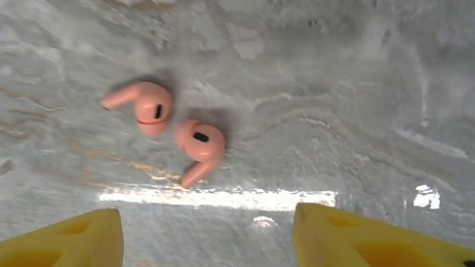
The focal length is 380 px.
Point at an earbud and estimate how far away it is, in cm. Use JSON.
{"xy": [153, 99], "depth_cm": 15.1}
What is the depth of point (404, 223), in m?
0.145
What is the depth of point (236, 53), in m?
0.151
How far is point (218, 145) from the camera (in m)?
0.149
